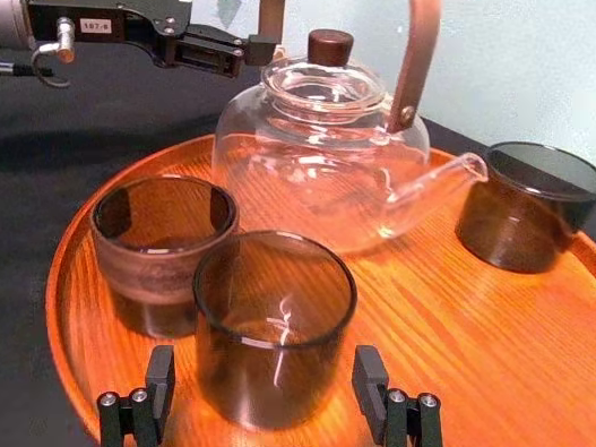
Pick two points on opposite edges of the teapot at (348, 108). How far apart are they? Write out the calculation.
Actual size ≈ 12.6 cm
Opposite edges: (307, 44), (420, 219)
Size in pixels = sqrt((420 - 307)^2 + (219 - 44)^2) = 208 px
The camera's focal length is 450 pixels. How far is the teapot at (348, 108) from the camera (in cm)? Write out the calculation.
Depth = focal length * actual size / size in pixels = 450 * 12.6 / 208 = 27.3 cm
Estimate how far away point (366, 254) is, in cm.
29.2
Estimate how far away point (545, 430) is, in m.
0.197
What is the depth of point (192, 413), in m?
0.197
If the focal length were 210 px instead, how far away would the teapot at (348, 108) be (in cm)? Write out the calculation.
Depth = focal length * actual size / size in pixels = 210 * 12.6 / 208 = 12.7 cm
